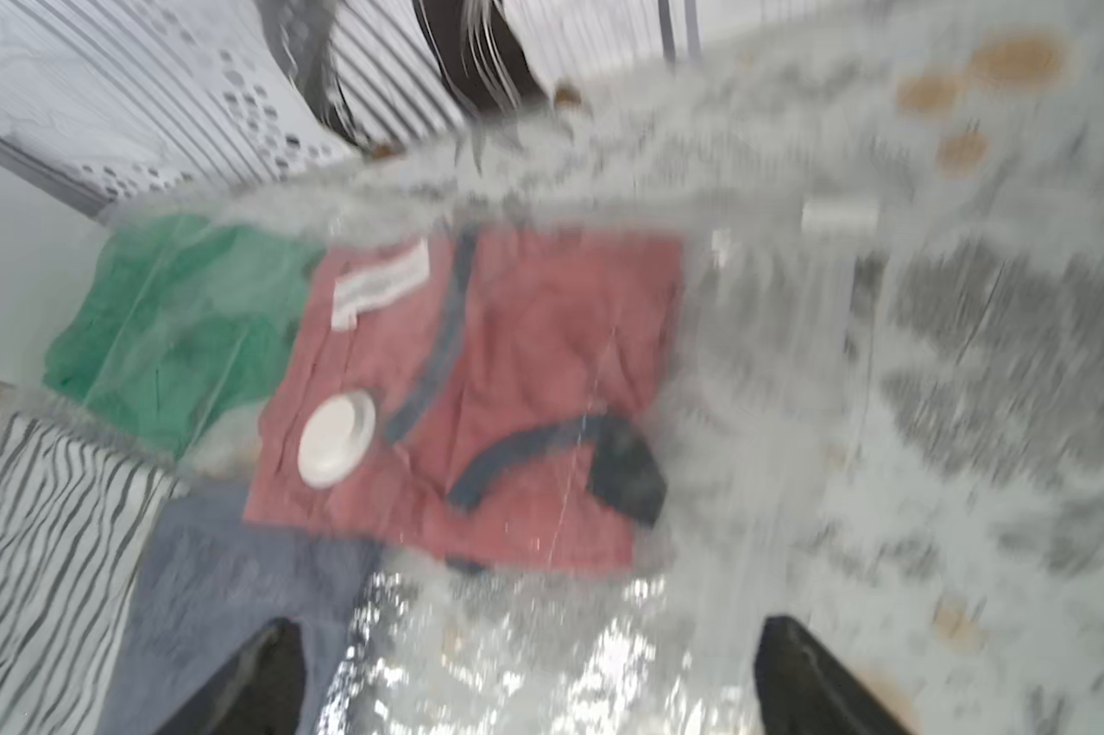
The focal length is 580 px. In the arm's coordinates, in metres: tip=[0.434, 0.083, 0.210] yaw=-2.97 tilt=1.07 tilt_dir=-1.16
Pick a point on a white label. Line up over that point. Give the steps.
White label: at (379, 284)
Where the gripper would land: (714, 683)
Error right in the picture ≈ -0.181 m
Error up in the picture ≈ 0.216 m
Picture right, in the arm's axes = (cos(yaw), sin(yaw)) = (cos(-2.97), sin(-2.97)) = (-0.985, -0.171)
Picture up, in the arm's axes = (-sin(yaw), cos(yaw)) = (0.171, -0.985)
Move = error right · picture right + error up · picture up = -0.181 · (-0.985, -0.171) + 0.216 · (0.171, -0.985) = (0.215, -0.182) m
Target = tip + move = (0.434, 0.083) + (0.215, -0.182) = (0.649, -0.099) m
Length of the move = √(0.215² + (-0.182)²) = 0.282 m
Lined up before the move (within 0.02 m)? 0.282 ≥ 0.02, so no
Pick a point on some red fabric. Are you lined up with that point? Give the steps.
Red fabric: at (569, 316)
Where the gripper would land: (714, 683)
Error right in the picture ≈ -0.047 m
Error up in the picture ≈ 0.160 m
Picture right, in the arm's axes = (cos(yaw), sin(yaw)) = (cos(-2.97), sin(-2.97)) = (-0.985, -0.171)
Picture up, in the arm's axes = (-sin(yaw), cos(yaw)) = (0.171, -0.985)
Move = error right · picture right + error up · picture up = -0.047 · (-0.985, -0.171) + 0.160 · (0.171, -0.985) = (0.074, -0.150) m
Target = tip + move = (0.434, 0.083) + (0.074, -0.150) = (0.508, -0.067) m
Length of the move = √(0.074² + (-0.150)²) = 0.167 m
Lined up (within 0.02 m)? 0.167 ≥ 0.02, so no
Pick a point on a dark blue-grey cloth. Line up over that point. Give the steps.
Dark blue-grey cloth: at (230, 574)
Where the gripper would land: (714, 683)
Error right in the picture ≈ -0.301 m
Error up in the picture ≈ 0.058 m
Picture right, in the arm's axes = (cos(yaw), sin(yaw)) = (cos(-2.97), sin(-2.97)) = (-0.985, -0.171)
Picture up, in the arm's axes = (-sin(yaw), cos(yaw)) = (0.171, -0.985)
Move = error right · picture right + error up · picture up = -0.301 · (-0.985, -0.171) + 0.058 · (0.171, -0.985) = (0.306, -0.006) m
Target = tip + move = (0.434, 0.083) + (0.306, -0.006) = (0.740, 0.077) m
Length of the move = √(0.306² + (-0.006)²) = 0.306 m
Lined up before the move (within 0.02 m)? 0.306 ≥ 0.02, so no
